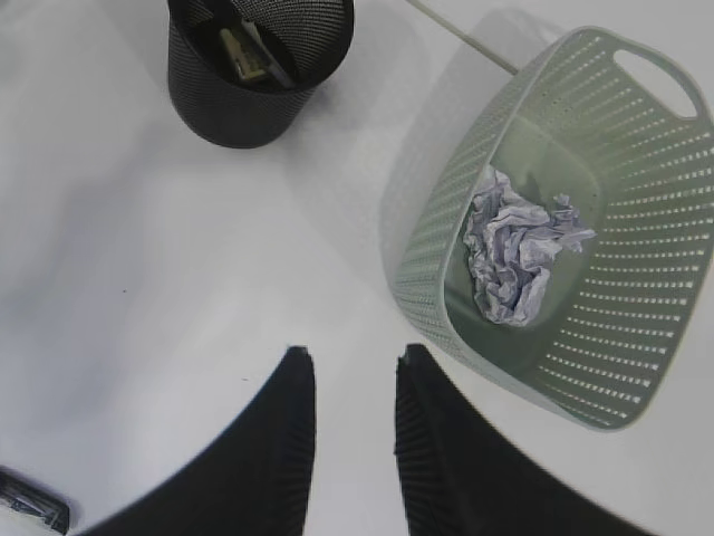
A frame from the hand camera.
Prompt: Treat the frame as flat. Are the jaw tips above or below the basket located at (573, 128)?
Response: below

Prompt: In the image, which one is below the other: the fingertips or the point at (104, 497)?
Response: the point at (104, 497)

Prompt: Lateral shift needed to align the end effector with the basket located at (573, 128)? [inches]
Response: right by 6.5

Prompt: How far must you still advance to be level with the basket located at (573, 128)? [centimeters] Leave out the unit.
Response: 29.5

